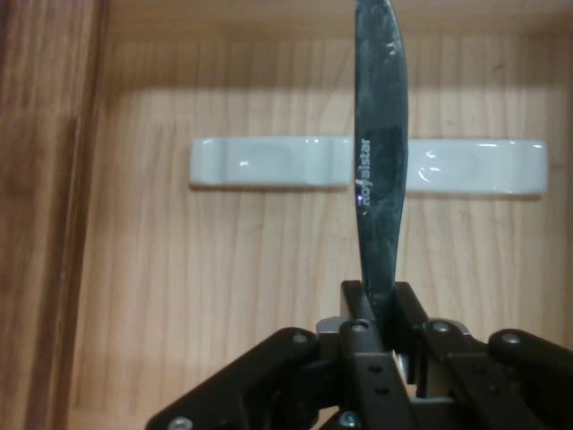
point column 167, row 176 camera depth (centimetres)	41
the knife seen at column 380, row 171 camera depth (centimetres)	17
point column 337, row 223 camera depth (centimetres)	38
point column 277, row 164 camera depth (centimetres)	39
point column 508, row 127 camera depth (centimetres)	36
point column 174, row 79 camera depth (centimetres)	41
